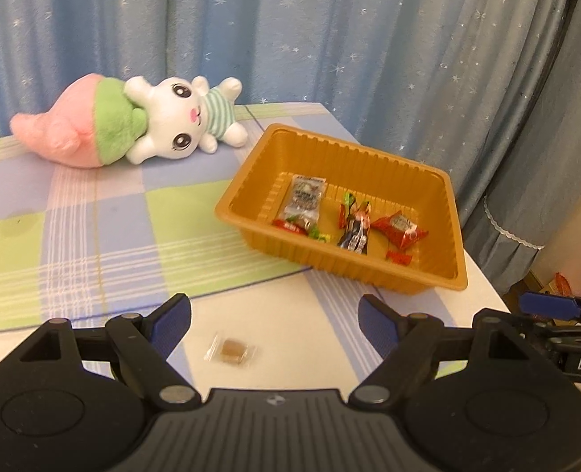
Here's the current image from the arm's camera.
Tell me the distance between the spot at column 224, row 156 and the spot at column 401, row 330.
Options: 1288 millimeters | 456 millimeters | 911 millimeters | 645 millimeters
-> 456 millimeters
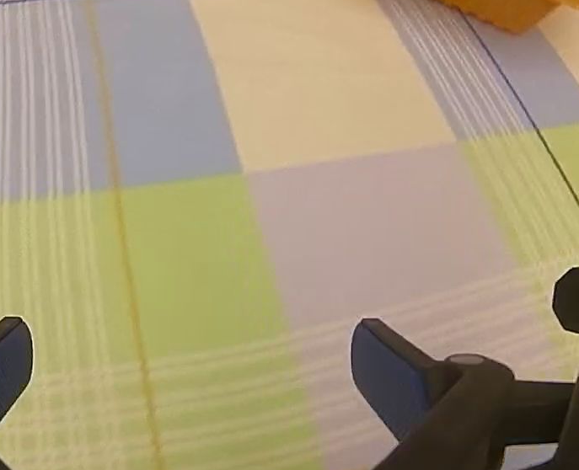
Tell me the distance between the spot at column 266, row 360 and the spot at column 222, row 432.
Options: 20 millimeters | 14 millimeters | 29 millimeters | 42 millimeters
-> 42 millimeters
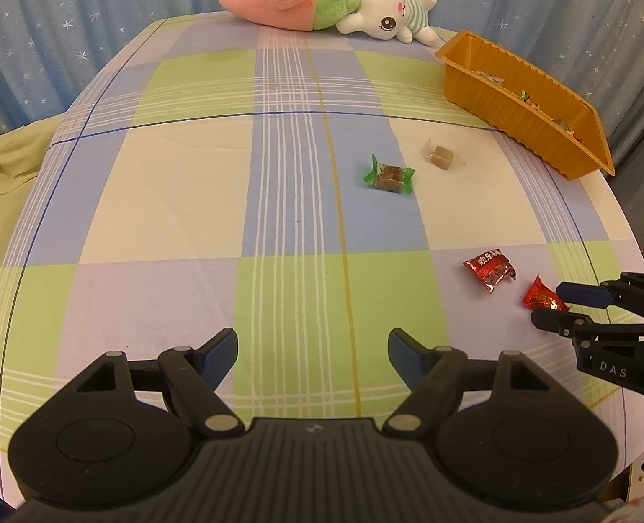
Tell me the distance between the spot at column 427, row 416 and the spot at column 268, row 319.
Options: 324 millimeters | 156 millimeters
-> 156 millimeters
